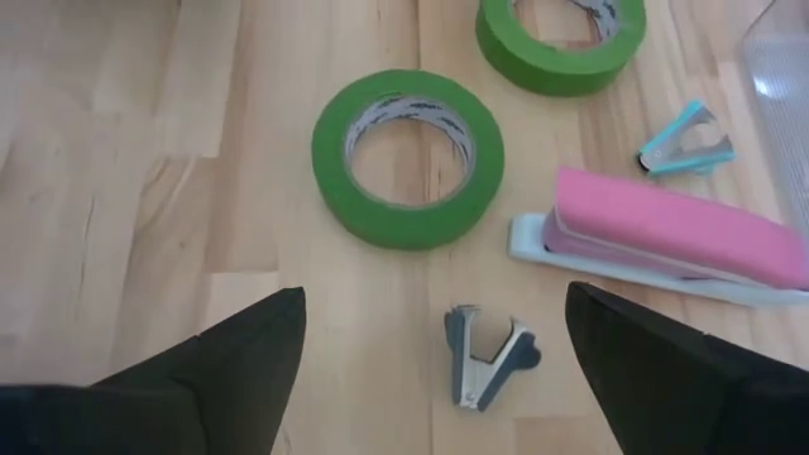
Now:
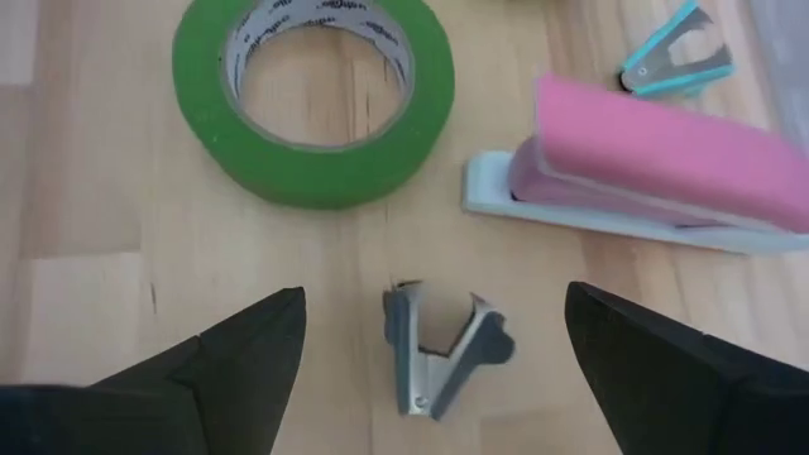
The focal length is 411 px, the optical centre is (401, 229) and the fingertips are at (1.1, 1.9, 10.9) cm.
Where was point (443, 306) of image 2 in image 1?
[490, 326]
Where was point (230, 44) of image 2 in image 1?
[348, 133]
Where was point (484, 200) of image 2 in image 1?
[524, 250]
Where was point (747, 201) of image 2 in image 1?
[723, 259]
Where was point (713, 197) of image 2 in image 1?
[693, 255]
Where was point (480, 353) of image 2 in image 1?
[516, 361]
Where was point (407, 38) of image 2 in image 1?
[471, 130]
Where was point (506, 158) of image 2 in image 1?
[541, 219]
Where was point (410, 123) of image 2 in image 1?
[470, 191]
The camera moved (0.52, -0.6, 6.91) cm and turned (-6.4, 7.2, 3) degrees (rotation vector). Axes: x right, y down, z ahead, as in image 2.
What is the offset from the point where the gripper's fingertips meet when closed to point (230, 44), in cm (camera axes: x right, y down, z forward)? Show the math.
Match in image 1: (348, 133)
Lens distortion: small
With the camera's turn undone = (348, 133) rotated by (6.4, -7.2, -3) degrees = (285, 84)
Parallax in x = 285 - 230 = 55 px
Pixels from centre = 285 - 401 = -116 px
Depth = (focal length * move right - pixels from centre * move ahead) / parallax = (411 * 0.52 - (-116) * 6.91) / 55 = (213.72 - (-801.56)) / 55 = 1015.28 / 55 = 18.5 cm
Right of the camera = (x - centre x) * depth / focal length = (230 - 401) * 18.5 / 411 = -7.7 cm
Down from the camera = (y - centre y) * depth / focal length = (44 - 229) * 18.5 / 411 = -8.3 cm
From the fingertips = (right, down, depth) - fingertips = (-7.7, -8.3, 18.5) - (1.1, 1.9, 10.9) = (-8.8, -10.2, 7.6) cm
Between the fingers? no
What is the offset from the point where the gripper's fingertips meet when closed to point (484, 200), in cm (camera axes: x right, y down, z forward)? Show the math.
Match in image 1: (524, 250)
Lens distortion: small, but the shift is too small to rely on once the turn is undone
Depth ~ 18.9 cm
Right of the camera = (x - centre x) * depth / focal length = (484 - 401) * 18.9 / 411 = 3.8 cm
Down from the camera = (y - centre y) * depth / focal length = (200 - 229) * 18.9 / 411 = -1.3 cm
From the fingertips = (right, down, depth) - fingertips = (3.8, -1.3, 18.9) - (1.1, 1.9, 10.9) = (2.7, -3.2, 8.0) cm
Between the fingers? no
